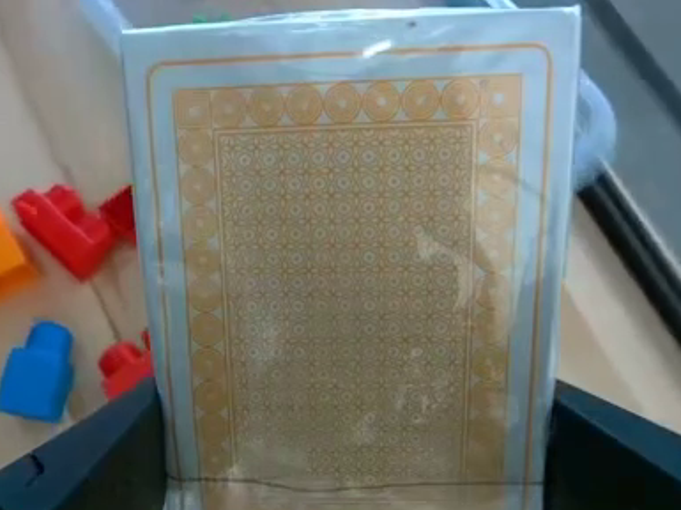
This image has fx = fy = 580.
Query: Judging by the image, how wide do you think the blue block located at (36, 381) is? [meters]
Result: I'd say 0.037 meters.
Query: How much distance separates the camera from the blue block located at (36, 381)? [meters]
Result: The camera is 0.341 meters from the blue block located at (36, 381).
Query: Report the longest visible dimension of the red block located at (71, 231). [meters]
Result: Maybe 0.067 meters.
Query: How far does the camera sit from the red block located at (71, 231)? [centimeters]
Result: Its depth is about 37.1 centimeters.
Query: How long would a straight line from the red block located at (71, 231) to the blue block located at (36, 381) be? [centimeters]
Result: The distance is about 9.8 centimeters.
